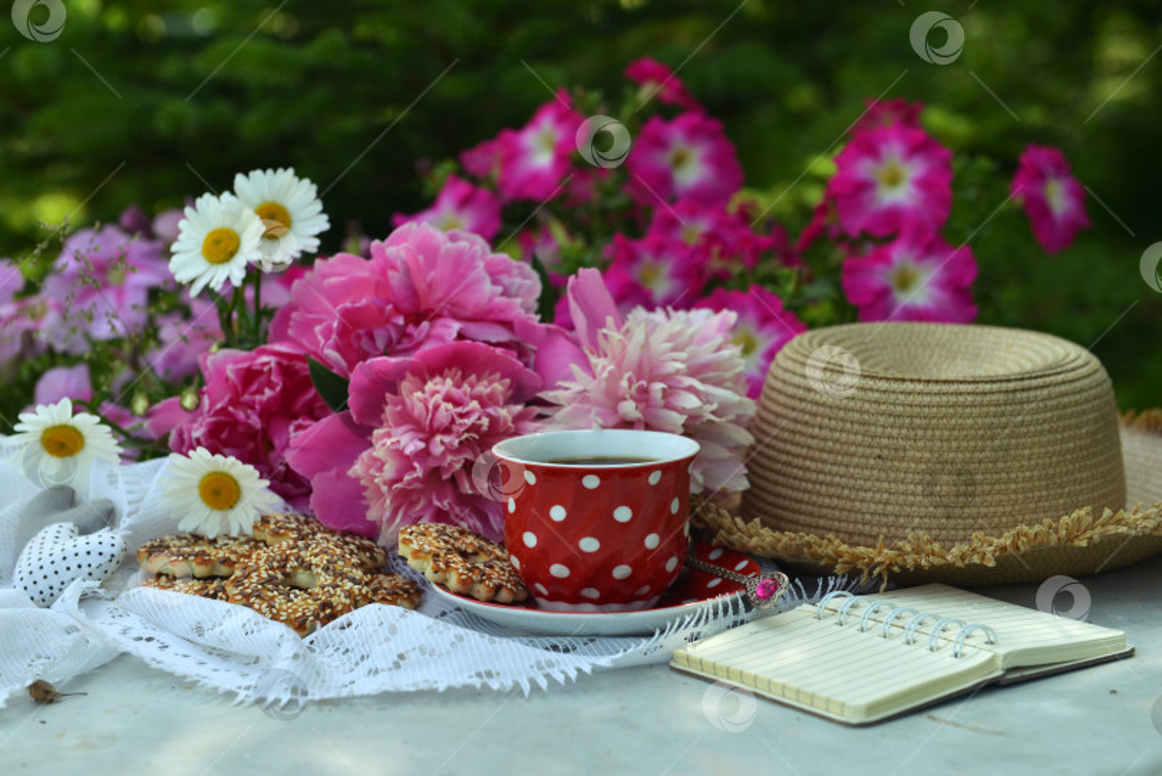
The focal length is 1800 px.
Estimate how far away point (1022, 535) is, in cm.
80.1
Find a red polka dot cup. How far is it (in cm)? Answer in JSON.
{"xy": [597, 515], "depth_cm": 76.5}
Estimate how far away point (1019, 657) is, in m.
0.732
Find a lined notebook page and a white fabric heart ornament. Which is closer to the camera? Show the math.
Lined notebook page: at (832, 664), depth ≈ 72.9 cm
White fabric heart ornament: at (66, 560), depth ≈ 81.8 cm
Depths: 72.9 < 81.8
Closer to the camera: lined notebook page
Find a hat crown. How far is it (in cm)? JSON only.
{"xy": [933, 432], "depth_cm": 82.3}
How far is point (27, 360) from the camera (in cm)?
106.3
